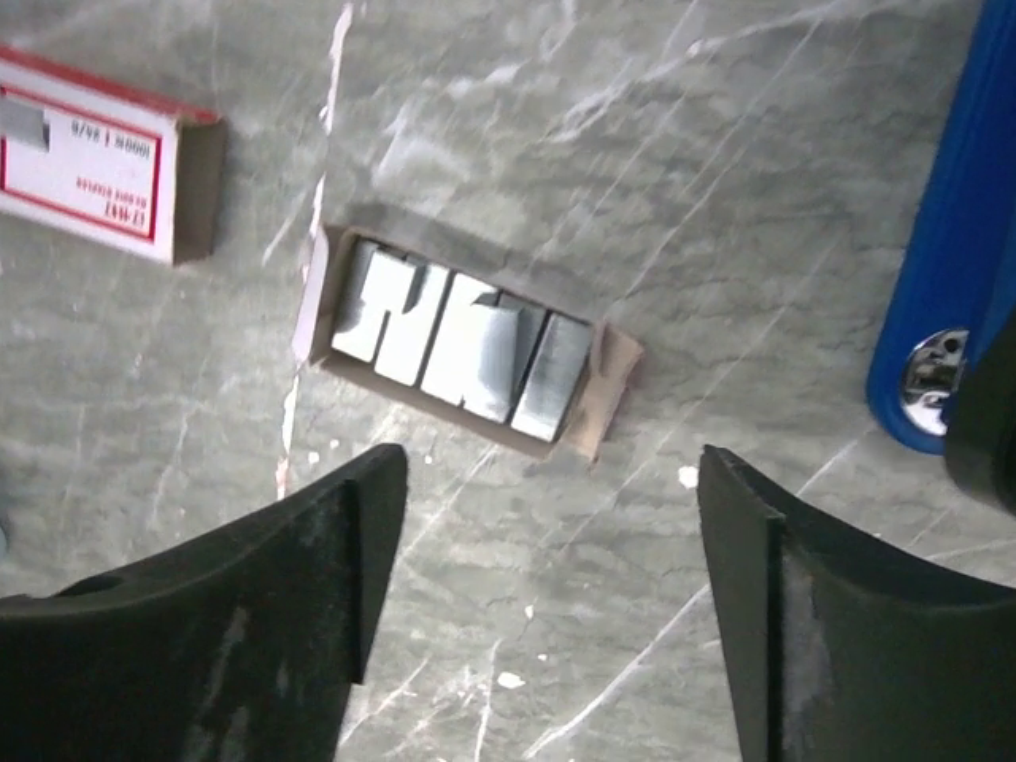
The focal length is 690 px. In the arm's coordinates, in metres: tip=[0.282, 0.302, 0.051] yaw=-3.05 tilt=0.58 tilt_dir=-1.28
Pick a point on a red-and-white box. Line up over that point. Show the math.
Red-and-white box: pixel (53, 143)
Spot straight below the gripper: (578, 397)
Gap right in the image: about -0.128 m
Gap up in the image: about 0.067 m
Image right, in the arm's axes = (cos(yaw), sin(yaw)) = (cos(-3.05), sin(-3.05)) = (-0.996, -0.091)
Image up, in the arm's axes = (-sin(yaw), cos(yaw)) = (0.091, -0.996)
Move = gap right * image right + gap up * image up = -0.128 * (-0.996, -0.091) + 0.067 * (0.091, -0.996) = (0.134, -0.055) m
New position = tip + move = (0.282, 0.302) + (0.134, -0.055) = (0.416, 0.247) m
Distance to move = sqrt(0.134^2 + (-0.055)^2) = 0.145 m
Already lined up (within 0.02 m)? 0.145 >= 0.02, so no
